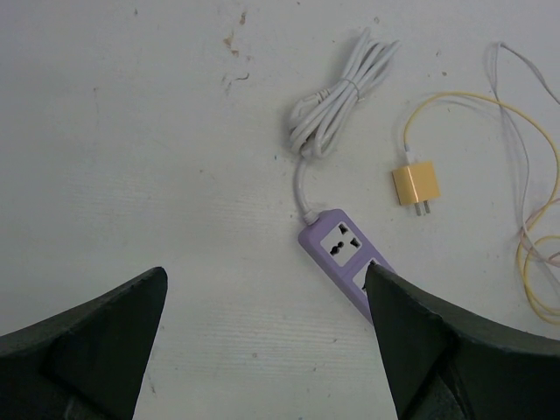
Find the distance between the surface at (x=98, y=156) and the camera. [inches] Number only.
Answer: 12.4
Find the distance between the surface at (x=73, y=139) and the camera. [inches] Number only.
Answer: 12.2
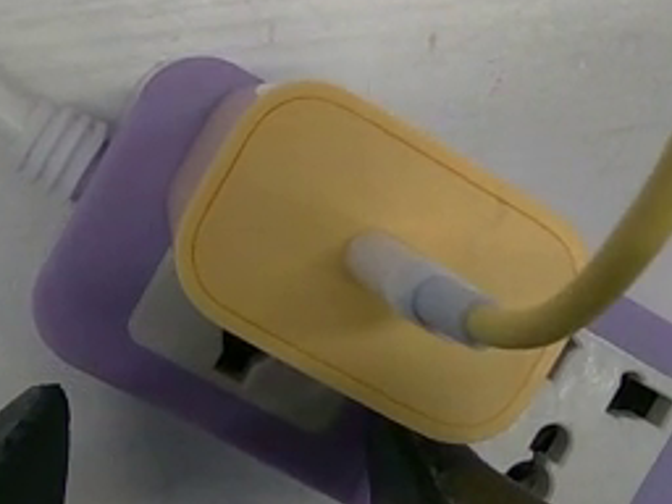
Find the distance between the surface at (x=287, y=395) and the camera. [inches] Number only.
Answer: 5.6
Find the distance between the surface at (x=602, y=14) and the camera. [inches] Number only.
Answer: 7.2
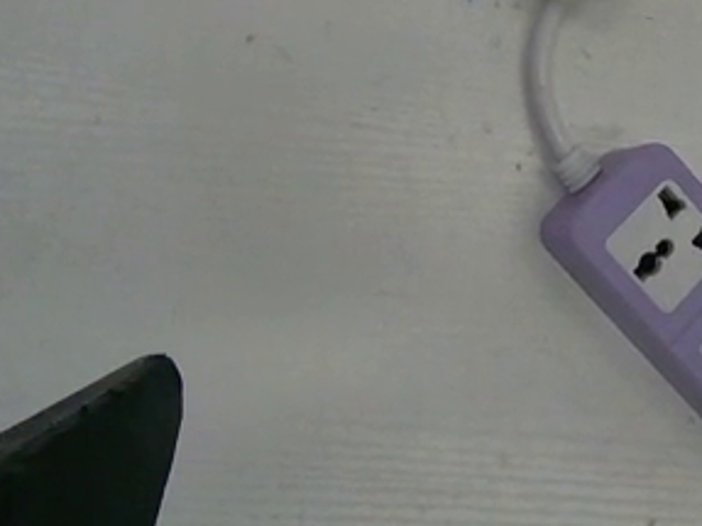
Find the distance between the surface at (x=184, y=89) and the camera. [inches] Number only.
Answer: 12.7
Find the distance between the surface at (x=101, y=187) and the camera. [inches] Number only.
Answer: 12.6
